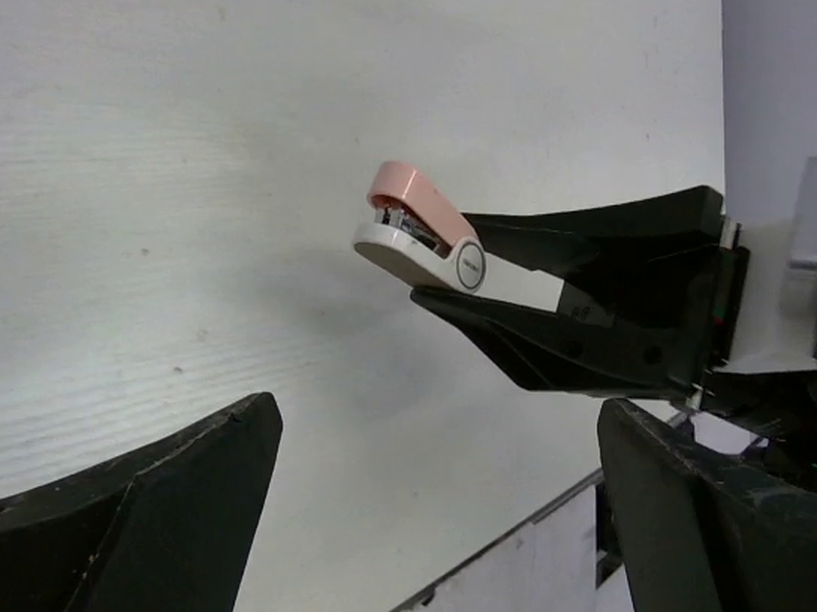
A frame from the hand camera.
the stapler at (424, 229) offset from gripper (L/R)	0.4 inches to the left
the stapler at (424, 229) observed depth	9.8 inches
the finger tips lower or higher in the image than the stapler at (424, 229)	lower
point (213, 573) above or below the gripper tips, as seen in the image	below
